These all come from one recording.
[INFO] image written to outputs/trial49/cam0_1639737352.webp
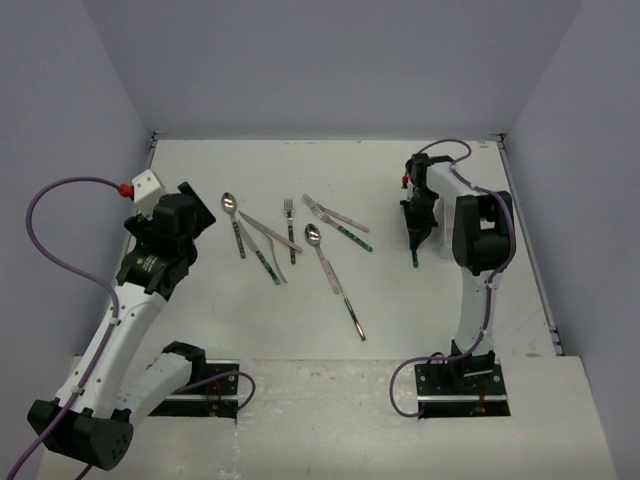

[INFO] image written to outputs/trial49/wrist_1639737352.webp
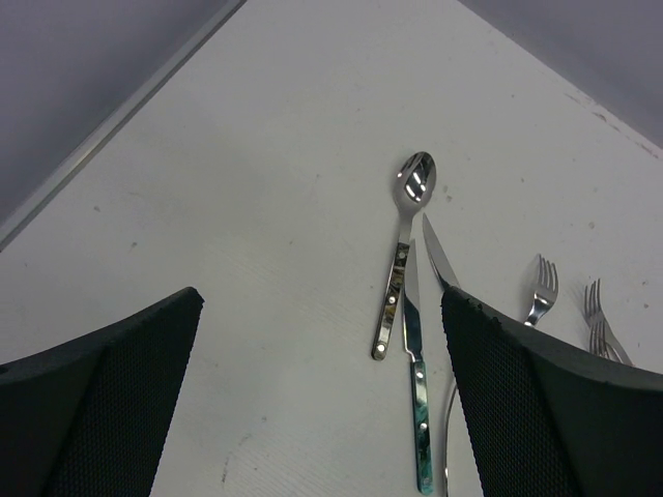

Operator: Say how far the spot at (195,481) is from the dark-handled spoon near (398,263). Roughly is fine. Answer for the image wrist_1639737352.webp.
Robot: 10in
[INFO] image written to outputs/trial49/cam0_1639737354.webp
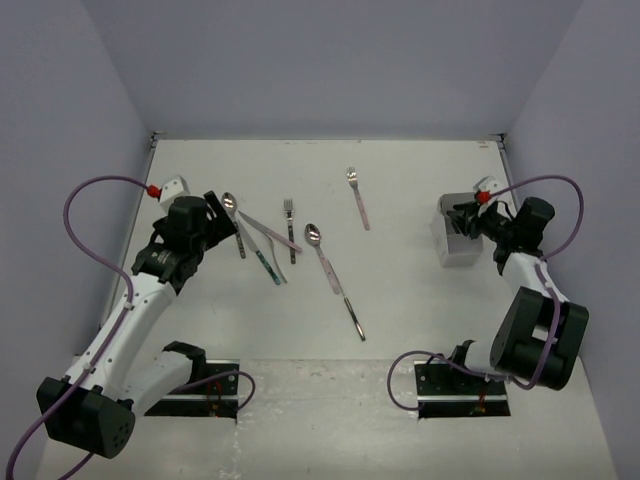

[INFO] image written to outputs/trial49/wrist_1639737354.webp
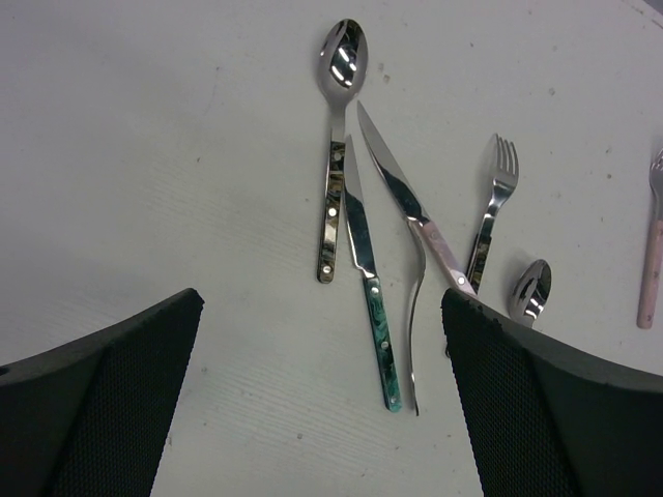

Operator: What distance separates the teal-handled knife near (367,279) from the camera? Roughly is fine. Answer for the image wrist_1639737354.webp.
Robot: 13in
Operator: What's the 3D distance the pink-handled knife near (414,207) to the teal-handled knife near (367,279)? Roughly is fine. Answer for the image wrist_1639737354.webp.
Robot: 3in
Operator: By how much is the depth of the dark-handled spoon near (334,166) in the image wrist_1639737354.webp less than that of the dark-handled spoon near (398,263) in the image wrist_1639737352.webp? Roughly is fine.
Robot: 3in
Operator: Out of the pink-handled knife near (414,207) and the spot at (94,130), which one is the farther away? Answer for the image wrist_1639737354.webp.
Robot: the pink-handled knife near (414,207)
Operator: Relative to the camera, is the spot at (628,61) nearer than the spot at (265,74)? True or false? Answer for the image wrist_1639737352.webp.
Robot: false
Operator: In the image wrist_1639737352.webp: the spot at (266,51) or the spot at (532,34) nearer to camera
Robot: the spot at (266,51)
